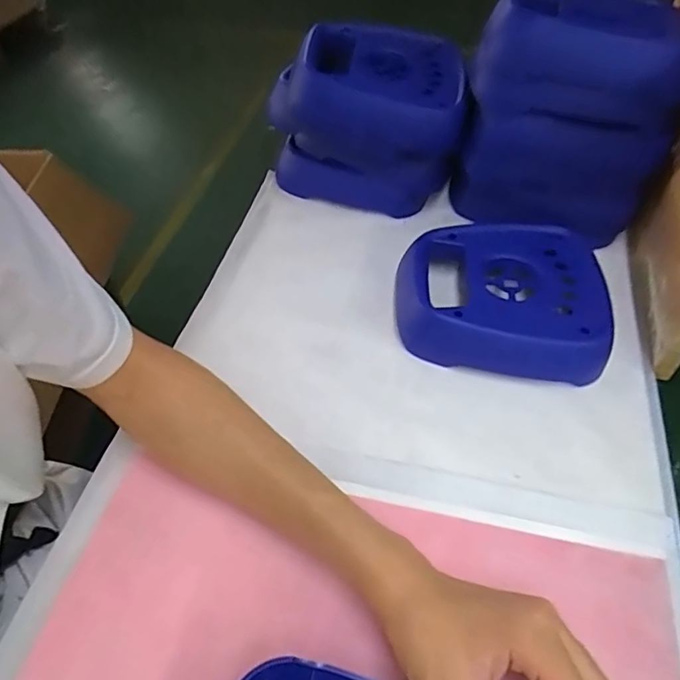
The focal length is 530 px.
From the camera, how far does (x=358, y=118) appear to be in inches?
20.15

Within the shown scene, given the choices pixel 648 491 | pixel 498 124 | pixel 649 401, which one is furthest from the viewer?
pixel 498 124

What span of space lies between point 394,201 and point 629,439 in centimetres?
32.2

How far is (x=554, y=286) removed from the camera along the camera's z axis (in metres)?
0.457

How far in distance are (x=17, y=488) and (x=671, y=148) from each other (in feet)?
1.937

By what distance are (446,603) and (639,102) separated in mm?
416

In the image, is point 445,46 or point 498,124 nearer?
point 498,124

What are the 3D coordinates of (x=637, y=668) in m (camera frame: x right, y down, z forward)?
(0.169, 0.187, 0.302)

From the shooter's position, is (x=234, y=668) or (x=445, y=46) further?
(x=445, y=46)

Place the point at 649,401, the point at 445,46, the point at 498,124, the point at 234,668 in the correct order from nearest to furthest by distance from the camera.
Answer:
the point at 234,668, the point at 649,401, the point at 498,124, the point at 445,46

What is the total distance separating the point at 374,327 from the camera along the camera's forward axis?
0.480 metres

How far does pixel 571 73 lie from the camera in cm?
43.6

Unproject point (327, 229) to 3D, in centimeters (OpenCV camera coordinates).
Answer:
(-1.4, -11.8, 56.4)

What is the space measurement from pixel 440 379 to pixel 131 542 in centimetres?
25.8

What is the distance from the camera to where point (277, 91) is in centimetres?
55.1

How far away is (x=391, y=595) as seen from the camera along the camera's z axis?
0.287 m

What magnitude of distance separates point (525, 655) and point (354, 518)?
0.362 feet

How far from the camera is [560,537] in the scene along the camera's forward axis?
353mm

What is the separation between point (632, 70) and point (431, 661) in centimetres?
44.7

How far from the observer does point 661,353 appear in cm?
42.0

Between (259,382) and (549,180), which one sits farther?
(549,180)

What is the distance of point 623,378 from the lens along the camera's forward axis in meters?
0.430

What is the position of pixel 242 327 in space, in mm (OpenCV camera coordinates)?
(-89, -11, 485)
